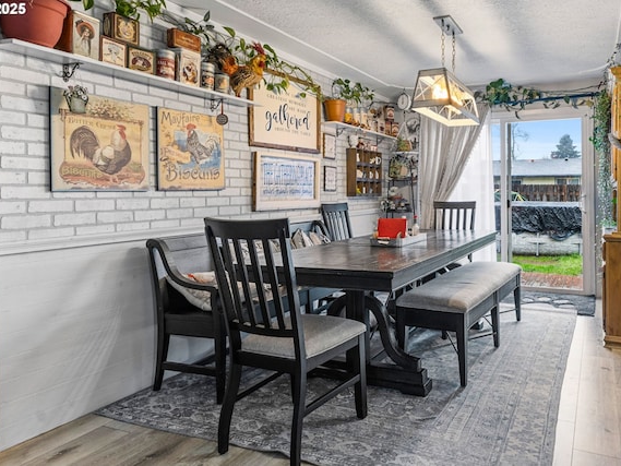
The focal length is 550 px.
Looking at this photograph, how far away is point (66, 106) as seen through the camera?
2.66m

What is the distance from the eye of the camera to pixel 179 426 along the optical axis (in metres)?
2.62

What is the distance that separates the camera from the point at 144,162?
123 inches

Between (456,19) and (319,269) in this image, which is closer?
(319,269)

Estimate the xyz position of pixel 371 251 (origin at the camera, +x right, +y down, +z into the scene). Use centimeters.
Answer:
(36, 11, 320)

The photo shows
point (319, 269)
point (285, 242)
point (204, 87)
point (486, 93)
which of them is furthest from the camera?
point (486, 93)

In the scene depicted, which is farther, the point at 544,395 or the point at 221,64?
the point at 221,64

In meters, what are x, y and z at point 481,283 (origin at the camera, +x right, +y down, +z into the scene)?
(1.09, 0.32, 3.48)

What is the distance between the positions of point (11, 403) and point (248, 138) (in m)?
2.33

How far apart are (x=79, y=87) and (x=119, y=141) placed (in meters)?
0.36

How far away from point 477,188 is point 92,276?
4383 mm

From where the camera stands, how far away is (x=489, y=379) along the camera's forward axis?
3.17 metres

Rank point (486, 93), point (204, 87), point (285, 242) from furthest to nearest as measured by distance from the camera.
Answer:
point (486, 93), point (204, 87), point (285, 242)

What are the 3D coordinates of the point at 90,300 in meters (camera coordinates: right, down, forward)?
(-1.12, 0.34, 2.83)

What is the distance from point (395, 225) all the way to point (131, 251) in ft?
5.25

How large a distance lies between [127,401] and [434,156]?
432 cm

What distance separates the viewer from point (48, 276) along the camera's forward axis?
2614 mm

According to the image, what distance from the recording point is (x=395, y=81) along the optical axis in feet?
18.4

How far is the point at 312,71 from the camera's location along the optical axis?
16.2ft

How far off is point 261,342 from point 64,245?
43.8 inches

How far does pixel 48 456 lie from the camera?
2.37m

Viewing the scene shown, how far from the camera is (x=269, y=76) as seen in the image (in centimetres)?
429
